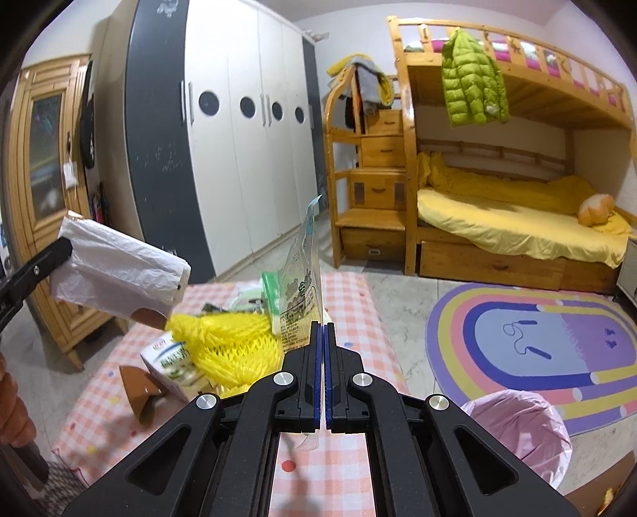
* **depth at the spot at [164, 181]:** 97.3 cm
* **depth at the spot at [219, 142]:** 124.4 cm
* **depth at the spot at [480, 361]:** 70.2 cm
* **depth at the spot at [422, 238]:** 121.0 cm
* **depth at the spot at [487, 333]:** 81.2 cm
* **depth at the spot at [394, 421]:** 5.7 cm
